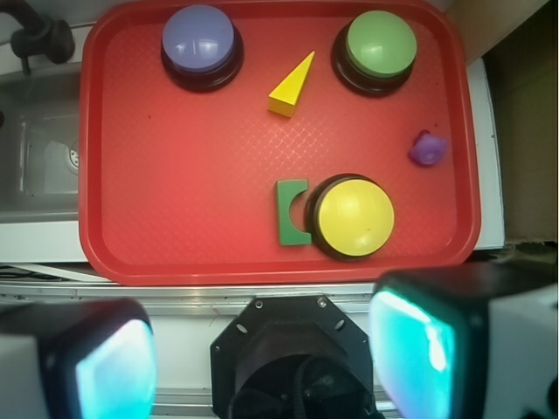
Check: the surface at (196, 333) nearer than 70 cm to camera? Reply YES or NO. YES
Check: the surface at (350, 127) nearer than 74 cm to camera? Reply YES or NO. YES
Check: the surface at (181, 251) nearer than 14 cm to camera? Reply YES or NO. NO
Check: the surface at (394, 194) nearer than 20 cm to camera? Reply YES or NO. NO
Check: the surface at (107, 71) nearer than 47 cm to camera? Reply YES or NO. YES
